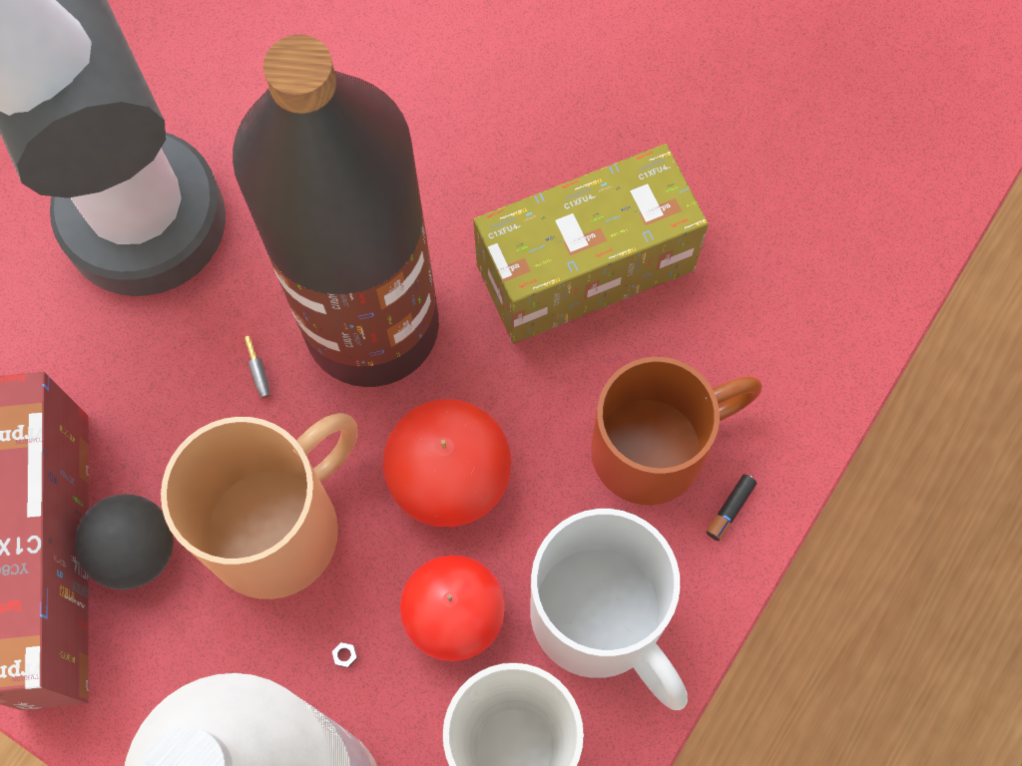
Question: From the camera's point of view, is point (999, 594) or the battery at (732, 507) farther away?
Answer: Point (999, 594).

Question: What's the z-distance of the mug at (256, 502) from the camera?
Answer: Depth: 85.4 centimeters.

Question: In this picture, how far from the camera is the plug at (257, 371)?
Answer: About 87.6 centimeters from the camera.

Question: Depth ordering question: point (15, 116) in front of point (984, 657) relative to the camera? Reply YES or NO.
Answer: YES.

